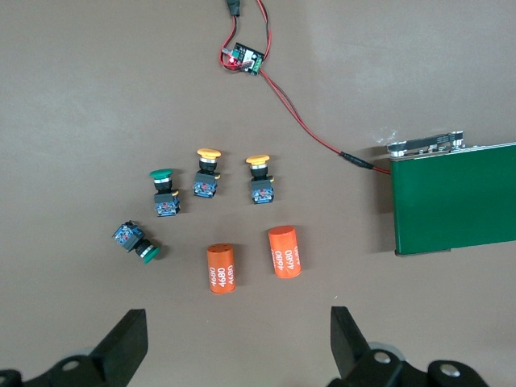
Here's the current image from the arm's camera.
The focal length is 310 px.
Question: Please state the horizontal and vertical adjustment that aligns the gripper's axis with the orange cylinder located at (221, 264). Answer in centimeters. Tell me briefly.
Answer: It's 5.8 cm left and 8.5 cm down.

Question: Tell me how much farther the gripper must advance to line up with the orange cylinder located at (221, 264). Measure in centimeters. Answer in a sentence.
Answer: Along where the gripper points, the separation between its tips and the orange cylinder located at (221, 264) is 36.5 cm.

